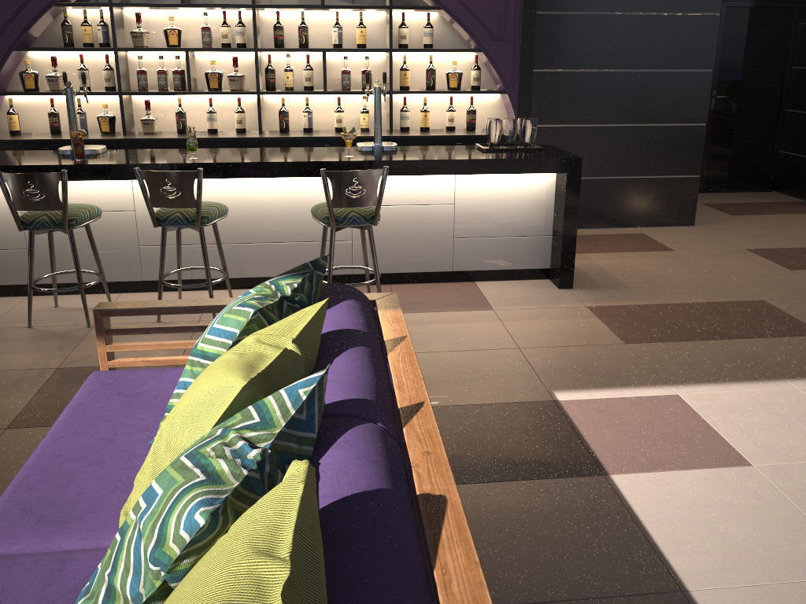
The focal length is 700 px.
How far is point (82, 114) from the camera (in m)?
5.722
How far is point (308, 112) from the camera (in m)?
5.918
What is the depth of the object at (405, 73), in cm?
593.7
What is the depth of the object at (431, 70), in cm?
596.2
